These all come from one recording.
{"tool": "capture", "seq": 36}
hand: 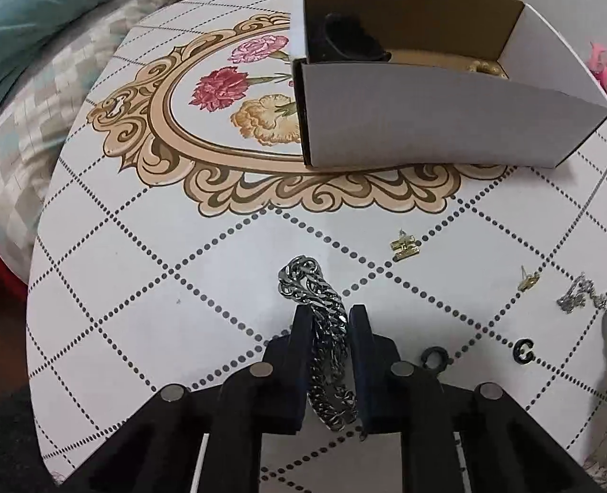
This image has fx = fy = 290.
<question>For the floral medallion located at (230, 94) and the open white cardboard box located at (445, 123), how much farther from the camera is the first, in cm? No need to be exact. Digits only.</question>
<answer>6</answer>
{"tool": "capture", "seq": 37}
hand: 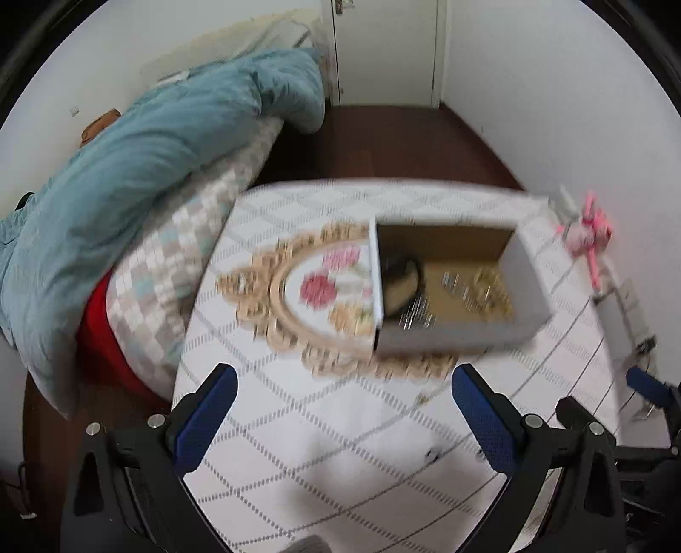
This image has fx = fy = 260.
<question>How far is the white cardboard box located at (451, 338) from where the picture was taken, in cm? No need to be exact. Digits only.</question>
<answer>22</answer>
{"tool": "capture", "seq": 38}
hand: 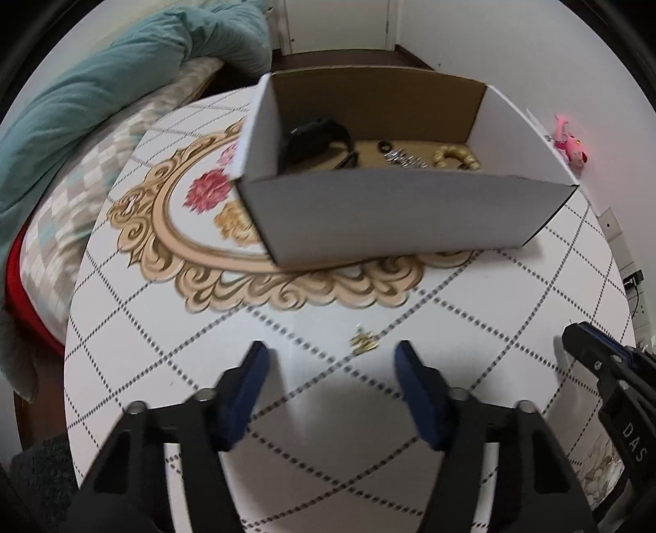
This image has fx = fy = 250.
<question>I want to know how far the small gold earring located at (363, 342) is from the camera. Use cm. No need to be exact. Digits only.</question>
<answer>13</answer>
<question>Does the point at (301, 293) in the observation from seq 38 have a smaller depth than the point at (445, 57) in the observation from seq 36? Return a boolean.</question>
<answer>true</answer>
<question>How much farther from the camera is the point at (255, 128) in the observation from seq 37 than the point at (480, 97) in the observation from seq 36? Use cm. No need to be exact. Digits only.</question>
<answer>50</answer>
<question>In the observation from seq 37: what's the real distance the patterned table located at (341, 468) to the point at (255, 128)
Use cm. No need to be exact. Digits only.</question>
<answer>76</answer>
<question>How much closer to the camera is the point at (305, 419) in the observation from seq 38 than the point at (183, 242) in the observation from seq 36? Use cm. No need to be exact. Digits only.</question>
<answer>3</answer>
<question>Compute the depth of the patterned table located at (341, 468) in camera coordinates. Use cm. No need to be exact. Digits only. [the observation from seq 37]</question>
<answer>20</answer>
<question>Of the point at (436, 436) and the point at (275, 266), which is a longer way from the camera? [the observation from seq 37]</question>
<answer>point at (275, 266)</answer>
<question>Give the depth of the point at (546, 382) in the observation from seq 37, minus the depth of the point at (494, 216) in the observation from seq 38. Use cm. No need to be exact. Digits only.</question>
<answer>11</answer>
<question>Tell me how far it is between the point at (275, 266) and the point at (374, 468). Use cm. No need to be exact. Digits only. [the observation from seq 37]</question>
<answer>26</answer>
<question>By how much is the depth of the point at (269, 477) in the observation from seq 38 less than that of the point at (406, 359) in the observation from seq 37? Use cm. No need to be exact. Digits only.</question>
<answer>15</answer>
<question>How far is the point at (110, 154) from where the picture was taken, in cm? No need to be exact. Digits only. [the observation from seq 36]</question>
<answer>17</answer>
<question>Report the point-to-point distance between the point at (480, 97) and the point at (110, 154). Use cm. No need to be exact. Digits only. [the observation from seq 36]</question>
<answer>23</answer>
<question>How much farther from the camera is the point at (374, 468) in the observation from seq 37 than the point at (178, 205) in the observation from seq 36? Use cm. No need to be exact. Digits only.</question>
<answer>4</answer>
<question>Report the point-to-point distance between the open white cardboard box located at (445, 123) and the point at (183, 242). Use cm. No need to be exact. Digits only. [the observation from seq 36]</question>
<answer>15</answer>
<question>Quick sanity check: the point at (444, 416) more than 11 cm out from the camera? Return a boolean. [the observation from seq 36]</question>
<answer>false</answer>
